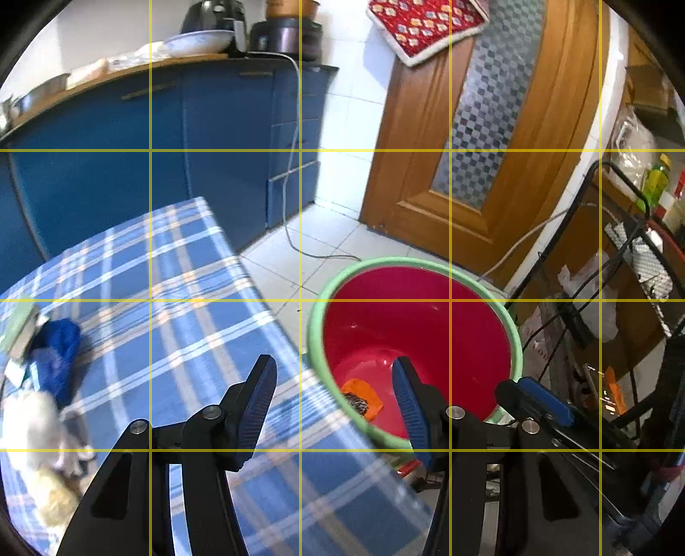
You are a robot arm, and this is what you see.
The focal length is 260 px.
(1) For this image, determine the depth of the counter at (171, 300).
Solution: 222 millimetres.
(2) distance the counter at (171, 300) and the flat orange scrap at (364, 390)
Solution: 357 millimetres.
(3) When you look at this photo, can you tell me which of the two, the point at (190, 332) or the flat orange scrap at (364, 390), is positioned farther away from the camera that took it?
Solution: The flat orange scrap at (364, 390).
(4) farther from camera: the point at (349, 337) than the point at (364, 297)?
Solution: Yes.
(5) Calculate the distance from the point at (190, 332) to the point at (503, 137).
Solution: 1187 millimetres.
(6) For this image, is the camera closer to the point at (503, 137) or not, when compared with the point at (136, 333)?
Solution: No.
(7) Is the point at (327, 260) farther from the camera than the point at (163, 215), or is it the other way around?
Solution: The point at (327, 260).
